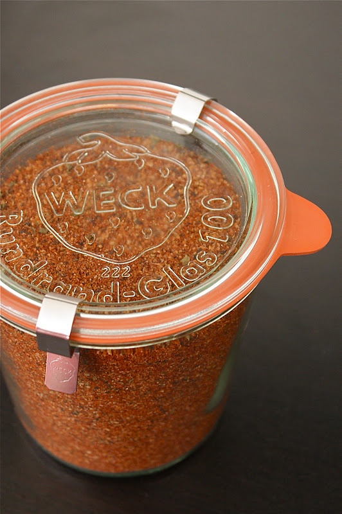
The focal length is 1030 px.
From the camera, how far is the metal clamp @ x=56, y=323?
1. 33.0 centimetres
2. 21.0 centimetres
1
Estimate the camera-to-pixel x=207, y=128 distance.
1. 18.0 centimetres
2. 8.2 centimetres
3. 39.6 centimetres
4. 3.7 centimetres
3
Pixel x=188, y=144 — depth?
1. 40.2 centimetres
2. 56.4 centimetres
1
